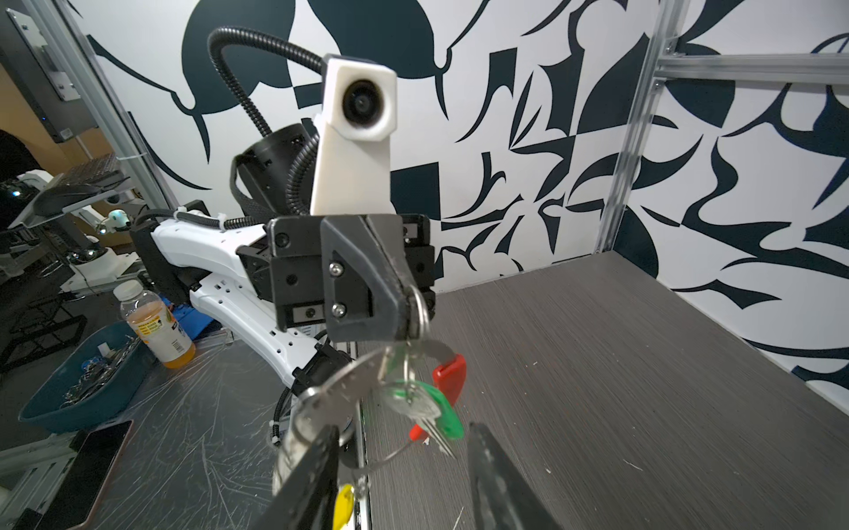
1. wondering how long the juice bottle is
around 19.9 centimeters
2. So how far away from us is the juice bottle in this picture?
around 60.0 centimeters
